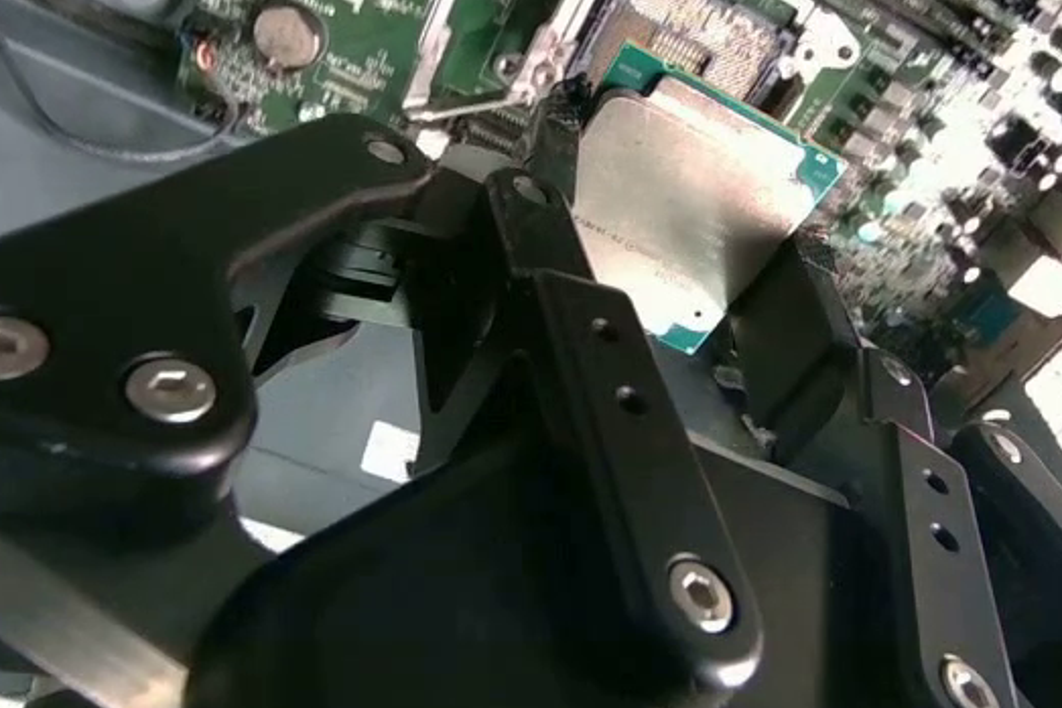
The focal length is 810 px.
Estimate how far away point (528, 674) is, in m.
0.060
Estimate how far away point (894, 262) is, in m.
0.304
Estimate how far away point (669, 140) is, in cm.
14.3
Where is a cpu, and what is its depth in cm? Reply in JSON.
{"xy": [685, 218], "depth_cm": 14.8}
